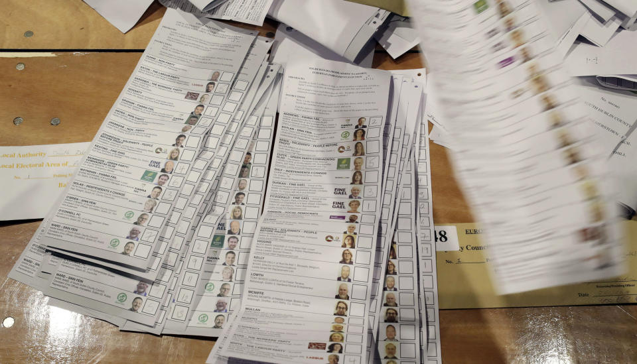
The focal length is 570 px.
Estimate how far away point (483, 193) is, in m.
0.48
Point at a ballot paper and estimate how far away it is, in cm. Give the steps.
Position in the image: (314, 219)
Edges: (288, 359), (344, 65)
Size in pixels = sqrt((344 - 288)^2 + (359 - 65)^2) = 299 px
Actual size ≈ 45.0 cm
Distance from the camera = focal length * actual size / size in pixels = 570 * 45.0 / 299 = 85.8 cm
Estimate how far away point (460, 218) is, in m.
0.87
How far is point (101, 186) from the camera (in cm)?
88.2
